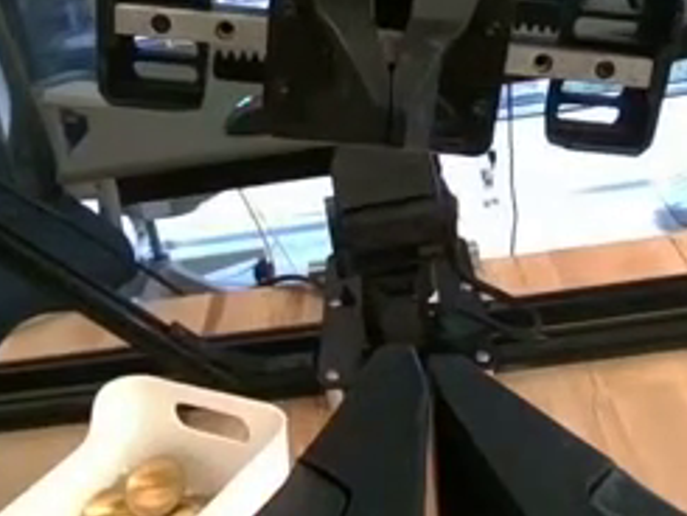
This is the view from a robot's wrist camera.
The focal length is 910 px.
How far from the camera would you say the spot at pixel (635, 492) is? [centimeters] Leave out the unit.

7.1

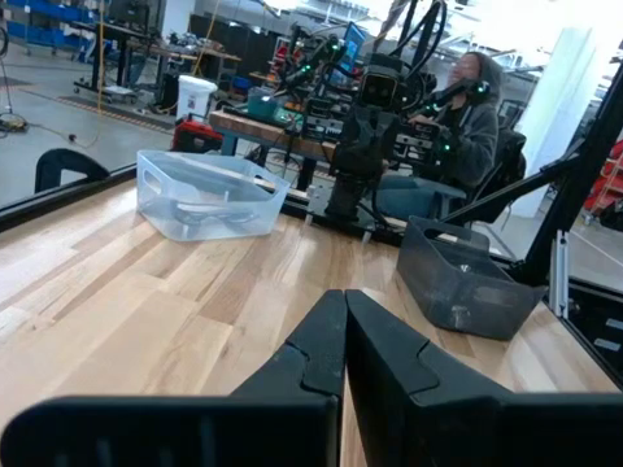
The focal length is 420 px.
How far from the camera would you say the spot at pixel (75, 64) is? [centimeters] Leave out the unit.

563.8

